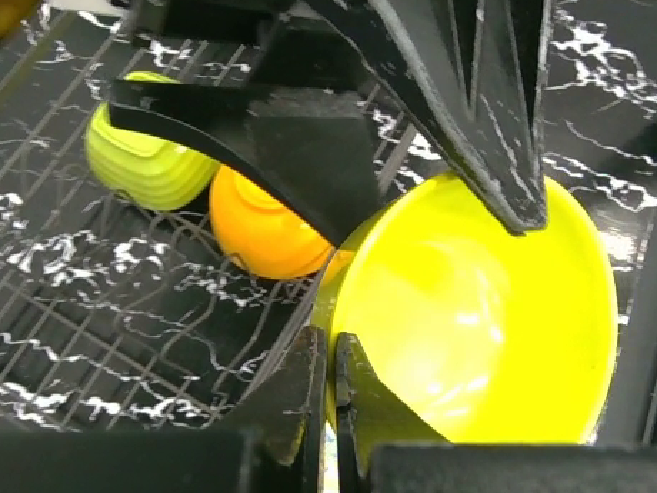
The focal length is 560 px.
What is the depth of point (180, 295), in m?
0.434
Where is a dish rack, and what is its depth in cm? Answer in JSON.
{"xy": [87, 310], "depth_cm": 43.2}
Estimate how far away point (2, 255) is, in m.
0.447
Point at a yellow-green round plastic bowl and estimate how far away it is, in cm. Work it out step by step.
Location: (160, 173)
Edge pixels: (85, 136), (199, 194)
Size in pixels = √((199 - 85)² + (194 - 136)²) = 128 px
True size ≈ 9.0 cm
Distance = focal length · true size / size in pixels = 560 · 9.0 / 128 = 39.4 cm
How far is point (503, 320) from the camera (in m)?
0.215
